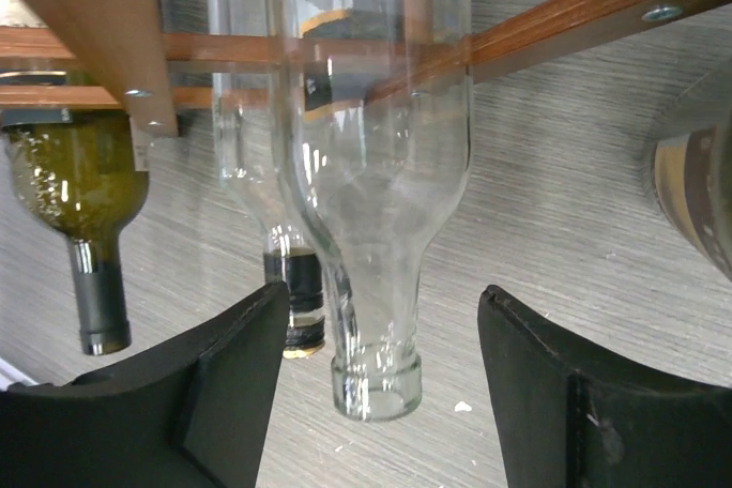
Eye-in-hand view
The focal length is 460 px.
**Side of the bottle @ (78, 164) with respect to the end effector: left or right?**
left

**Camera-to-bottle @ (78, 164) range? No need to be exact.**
Estimated at 26 centimetres.

